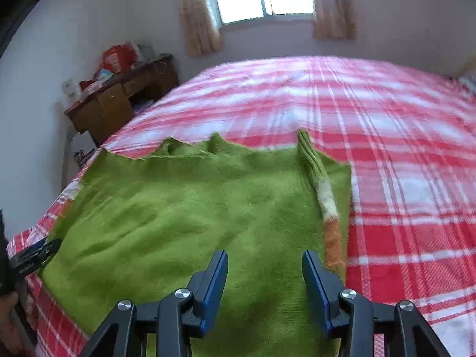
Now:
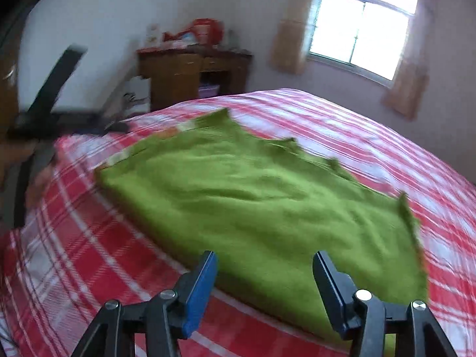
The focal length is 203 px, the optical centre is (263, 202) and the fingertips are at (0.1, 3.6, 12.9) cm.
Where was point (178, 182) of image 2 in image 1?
[70, 253]
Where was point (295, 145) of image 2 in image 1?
[172, 145]
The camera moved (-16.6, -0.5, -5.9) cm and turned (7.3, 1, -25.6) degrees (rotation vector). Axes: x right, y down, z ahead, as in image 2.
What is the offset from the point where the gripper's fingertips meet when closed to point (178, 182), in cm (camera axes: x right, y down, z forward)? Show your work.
In image 1: (70, 253)
Lens distortion: too large to triangulate
Depth by eye ≈ 21.9 cm
Right of the camera ≈ -9.7 cm
Down from the camera ≈ -2.3 cm
Offset = (right, down, depth) - fingertips = (-9.7, -2.3, 21.9) - (0.1, 3.6, 12.9) = (-9.8, -5.9, 9.0) cm
Would the fingertips close on that exact spot? no
